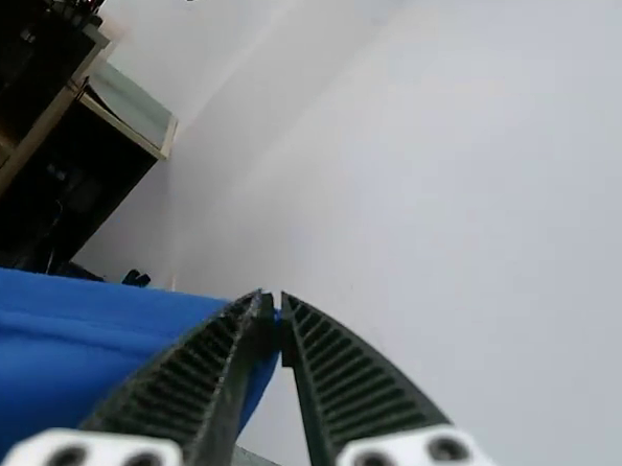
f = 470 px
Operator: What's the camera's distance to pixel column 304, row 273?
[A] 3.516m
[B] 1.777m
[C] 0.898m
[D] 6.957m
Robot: C
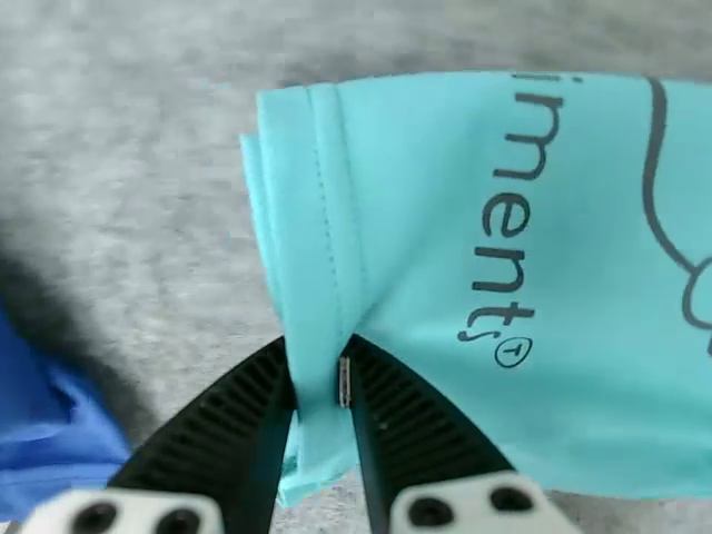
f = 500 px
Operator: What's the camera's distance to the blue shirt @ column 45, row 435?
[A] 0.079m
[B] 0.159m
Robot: B
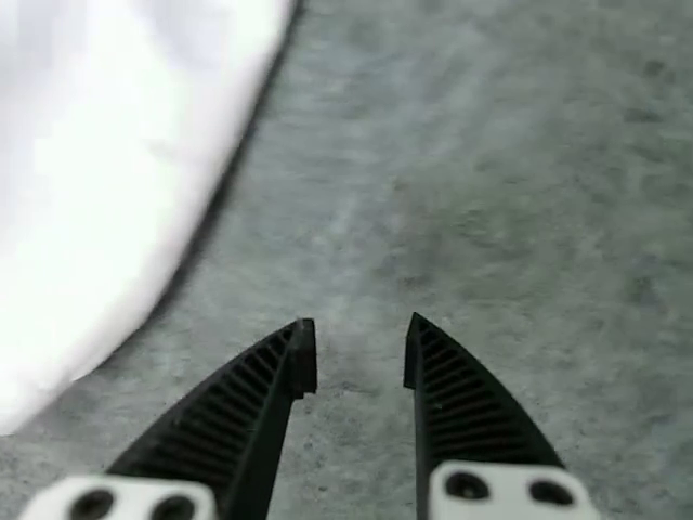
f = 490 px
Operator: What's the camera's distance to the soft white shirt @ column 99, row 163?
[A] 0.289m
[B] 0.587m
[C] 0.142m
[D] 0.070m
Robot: C
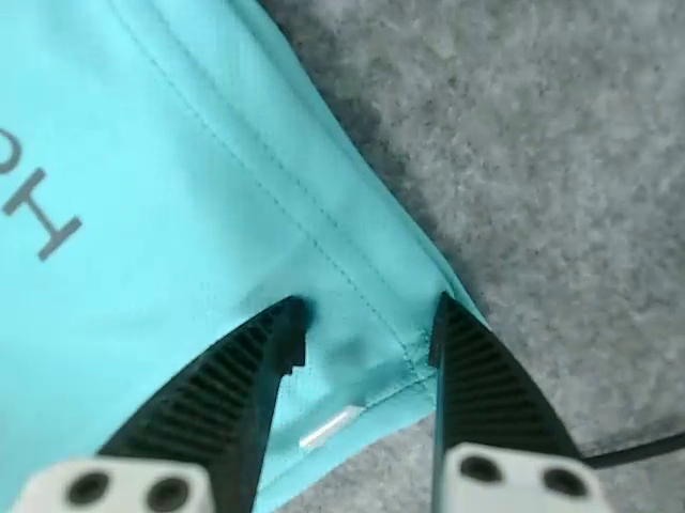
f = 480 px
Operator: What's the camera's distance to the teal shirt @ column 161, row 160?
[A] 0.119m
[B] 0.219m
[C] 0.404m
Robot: A
